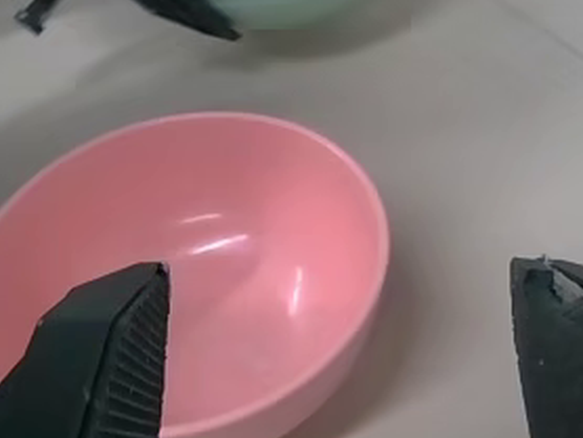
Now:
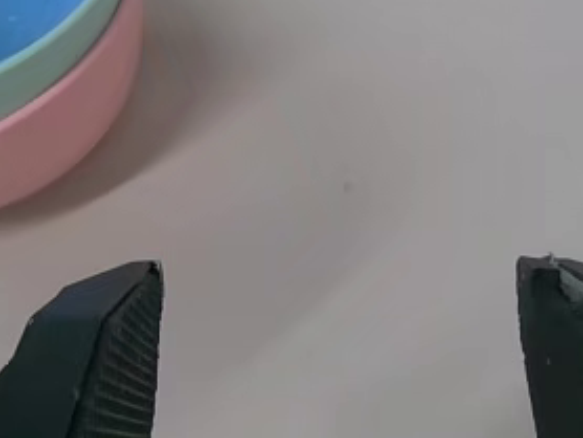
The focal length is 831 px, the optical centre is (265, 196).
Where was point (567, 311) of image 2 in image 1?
on the gripper
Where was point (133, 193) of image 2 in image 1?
[350, 425]
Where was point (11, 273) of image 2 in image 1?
out of view
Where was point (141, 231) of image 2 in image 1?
out of view
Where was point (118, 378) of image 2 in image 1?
on the gripper
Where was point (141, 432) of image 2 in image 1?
on the gripper
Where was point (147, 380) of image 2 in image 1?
on the gripper
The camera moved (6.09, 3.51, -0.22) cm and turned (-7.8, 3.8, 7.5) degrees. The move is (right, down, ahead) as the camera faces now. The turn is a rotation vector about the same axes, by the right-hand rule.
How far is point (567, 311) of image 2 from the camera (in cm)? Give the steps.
Same point in image 1: it moves with the camera, so can't triangulate
Depth: about 8.7 cm
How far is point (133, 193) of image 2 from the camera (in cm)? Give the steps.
Same point in image 1: (350, 425)
Lens distortion: small
With the camera's turn undone = (350, 425) rotated by (7.8, -3.8, -7.5) degrees = (314, 297)
Shift in x = 314 - 133 = 181 px
Pixels from centre = 314 - 265 = 49 px
Depth = (focal length * move right - pixels from centre * move ahead) / shift = (831 * 6.09 - 49 * (-0.22)) / 181 = (5060.79 - (-10.78)) / 181 = 5071.57 / 181 = 28.0 cm
